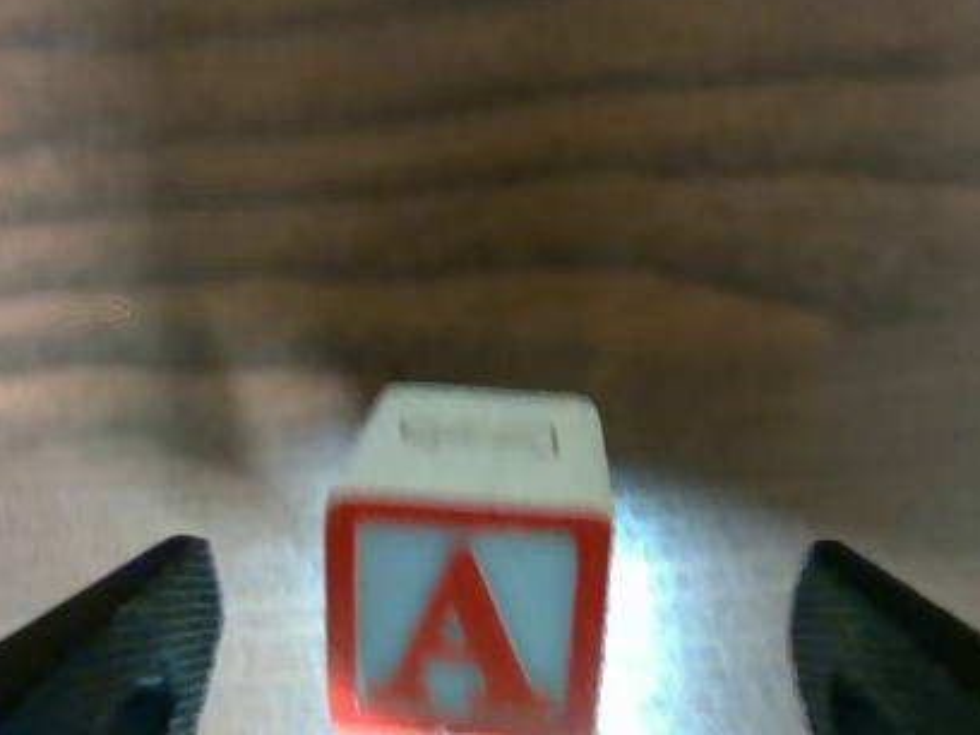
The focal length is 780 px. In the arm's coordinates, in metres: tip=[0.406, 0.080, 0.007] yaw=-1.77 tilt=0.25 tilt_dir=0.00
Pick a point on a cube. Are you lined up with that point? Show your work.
Cube: pixel (469, 505)
Spot straight below the gripper: (488, 580)
Gap right in the image: about -0.002 m
Gap up in the image: about 0.016 m
Image right, in the arm's axes = (cos(yaw), sin(yaw)) = (cos(-1.77), sin(-1.77)) = (-0.198, -0.980)
Image up, in the arm's axes = (-sin(yaw), cos(yaw)) = (0.980, -0.198)
Move = gap right * image right + gap up * image up = -0.002 * (-0.198, -0.980) + 0.016 * (0.980, -0.198) = (0.016, -0.001) m
Target = tip + move = (0.406, 0.080) + (0.016, -0.001) = (0.422, 0.079) m
Distance to move = sqrt(0.016^2 + (-0.001)^2) = 0.016 m
Lined up (within 0.02 m)? 0.016 < 0.02, so yes
